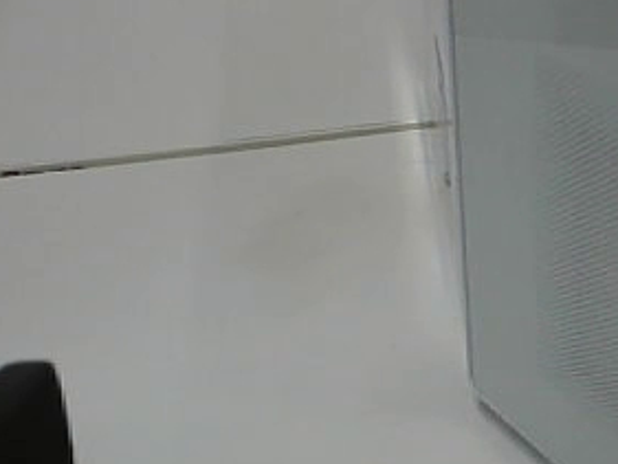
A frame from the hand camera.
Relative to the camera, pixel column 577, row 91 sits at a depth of 33.6 centimetres.
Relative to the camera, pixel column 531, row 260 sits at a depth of 41.1 centimetres.
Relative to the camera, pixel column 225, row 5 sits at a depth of 84.3 centimetres.
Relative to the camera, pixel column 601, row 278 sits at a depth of 37.8 centimetres.
